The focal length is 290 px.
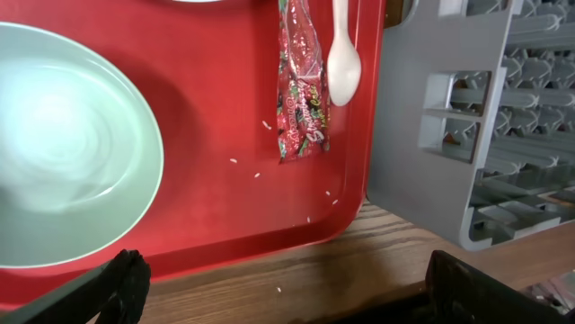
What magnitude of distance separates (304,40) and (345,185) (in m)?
0.135

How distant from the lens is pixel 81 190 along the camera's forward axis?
190mm

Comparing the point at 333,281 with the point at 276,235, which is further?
the point at 333,281

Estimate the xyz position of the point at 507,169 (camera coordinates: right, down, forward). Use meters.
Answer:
(0.172, 0.005, 0.226)

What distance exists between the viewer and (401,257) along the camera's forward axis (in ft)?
1.132

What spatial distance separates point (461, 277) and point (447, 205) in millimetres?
157

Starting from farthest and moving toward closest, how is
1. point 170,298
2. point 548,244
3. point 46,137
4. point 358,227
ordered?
1. point 548,244
2. point 358,227
3. point 170,298
4. point 46,137

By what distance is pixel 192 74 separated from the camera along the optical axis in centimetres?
19.9

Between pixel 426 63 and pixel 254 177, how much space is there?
0.159 m

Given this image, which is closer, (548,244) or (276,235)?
(276,235)

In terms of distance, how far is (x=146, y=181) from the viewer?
178 millimetres

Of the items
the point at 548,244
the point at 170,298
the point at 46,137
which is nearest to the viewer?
the point at 46,137

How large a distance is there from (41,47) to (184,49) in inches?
2.94

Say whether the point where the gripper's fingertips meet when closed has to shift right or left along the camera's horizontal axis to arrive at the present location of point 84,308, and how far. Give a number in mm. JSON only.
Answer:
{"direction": "left", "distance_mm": 47}

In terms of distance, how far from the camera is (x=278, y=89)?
0.211 m

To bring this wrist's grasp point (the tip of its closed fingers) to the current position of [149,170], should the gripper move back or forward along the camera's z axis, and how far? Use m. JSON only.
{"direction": "forward", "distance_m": 0.084}

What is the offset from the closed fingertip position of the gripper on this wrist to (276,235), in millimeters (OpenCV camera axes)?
(-9, 31, 164)

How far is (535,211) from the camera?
273mm

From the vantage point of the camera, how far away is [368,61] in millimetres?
241

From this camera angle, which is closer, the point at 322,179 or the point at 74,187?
the point at 74,187

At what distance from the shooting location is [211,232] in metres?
0.237

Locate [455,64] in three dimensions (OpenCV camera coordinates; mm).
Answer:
(115, -67, 198)

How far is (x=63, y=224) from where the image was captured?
18.5 cm

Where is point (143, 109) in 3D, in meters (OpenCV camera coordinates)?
(-0.085, -0.031, 0.170)

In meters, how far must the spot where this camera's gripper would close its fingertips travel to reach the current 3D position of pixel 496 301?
0.057

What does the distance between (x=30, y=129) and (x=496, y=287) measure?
0.759 ft

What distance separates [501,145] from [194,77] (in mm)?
294
